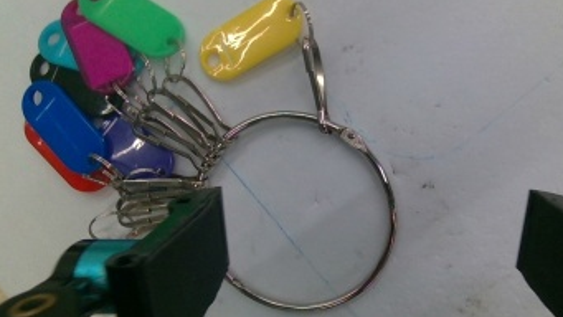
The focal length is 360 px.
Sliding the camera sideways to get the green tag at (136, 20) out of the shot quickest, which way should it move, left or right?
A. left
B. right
B.
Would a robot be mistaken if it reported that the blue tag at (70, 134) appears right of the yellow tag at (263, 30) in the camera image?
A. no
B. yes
B.
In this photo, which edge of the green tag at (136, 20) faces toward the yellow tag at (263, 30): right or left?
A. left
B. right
B.
